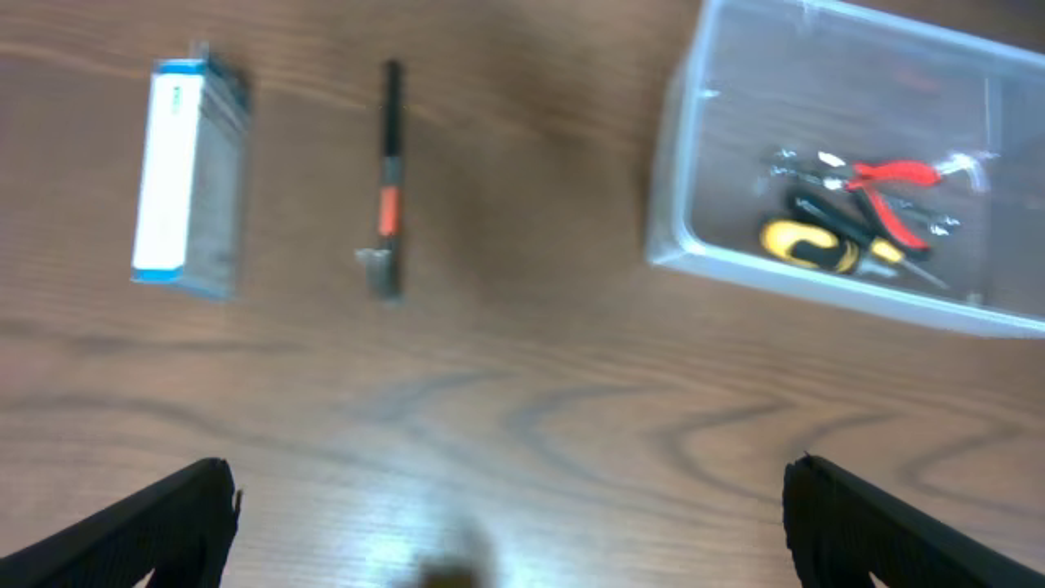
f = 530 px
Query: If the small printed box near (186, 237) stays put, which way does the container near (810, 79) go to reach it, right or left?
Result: left
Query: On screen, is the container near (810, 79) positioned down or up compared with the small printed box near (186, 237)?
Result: up
